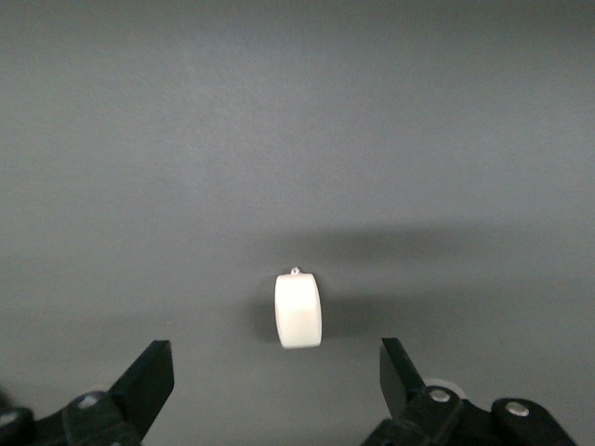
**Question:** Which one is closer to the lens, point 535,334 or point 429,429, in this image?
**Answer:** point 429,429

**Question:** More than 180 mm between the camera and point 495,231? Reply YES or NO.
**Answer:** YES

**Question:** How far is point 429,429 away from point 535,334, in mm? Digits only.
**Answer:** 316

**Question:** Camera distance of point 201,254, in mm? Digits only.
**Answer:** 324

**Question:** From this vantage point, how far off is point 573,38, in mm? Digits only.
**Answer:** 300

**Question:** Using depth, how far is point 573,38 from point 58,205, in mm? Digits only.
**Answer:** 465

